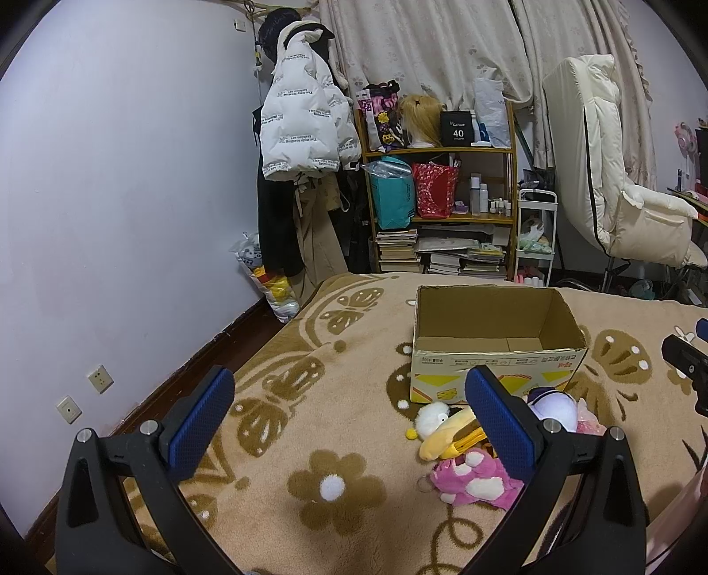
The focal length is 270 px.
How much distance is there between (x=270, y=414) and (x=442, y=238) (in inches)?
44.63

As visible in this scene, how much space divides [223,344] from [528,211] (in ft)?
5.475

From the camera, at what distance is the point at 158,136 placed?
799 mm

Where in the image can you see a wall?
[111,199]

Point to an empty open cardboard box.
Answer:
[496,350]

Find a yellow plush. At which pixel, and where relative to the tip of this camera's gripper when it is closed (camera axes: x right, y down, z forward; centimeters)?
(447, 436), offset (10.3, 12.1, 11.5)

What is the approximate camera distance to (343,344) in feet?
1.610

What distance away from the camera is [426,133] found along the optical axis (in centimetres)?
104.6

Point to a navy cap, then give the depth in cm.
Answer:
(556, 407), 20.6 cm

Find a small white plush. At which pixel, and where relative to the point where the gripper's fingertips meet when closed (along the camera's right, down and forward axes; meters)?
(432, 418), offset (0.101, 0.126, 0.170)

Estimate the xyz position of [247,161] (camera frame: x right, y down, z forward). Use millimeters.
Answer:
(-536, -661, 1239)

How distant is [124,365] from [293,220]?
38.44 inches

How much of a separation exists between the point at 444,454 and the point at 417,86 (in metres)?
1.446

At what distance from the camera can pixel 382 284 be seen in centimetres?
70.4

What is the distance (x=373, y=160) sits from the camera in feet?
3.743

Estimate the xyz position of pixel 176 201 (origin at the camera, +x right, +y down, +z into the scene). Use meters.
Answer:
(-0.744, -0.374, 0.953)

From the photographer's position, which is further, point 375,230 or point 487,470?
point 375,230

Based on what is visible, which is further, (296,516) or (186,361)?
(186,361)

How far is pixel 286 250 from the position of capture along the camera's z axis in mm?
1202

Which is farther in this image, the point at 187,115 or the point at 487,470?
the point at 187,115

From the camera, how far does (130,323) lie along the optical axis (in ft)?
2.692

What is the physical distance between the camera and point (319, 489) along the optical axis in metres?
0.260

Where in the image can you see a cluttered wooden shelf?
[443, 190]
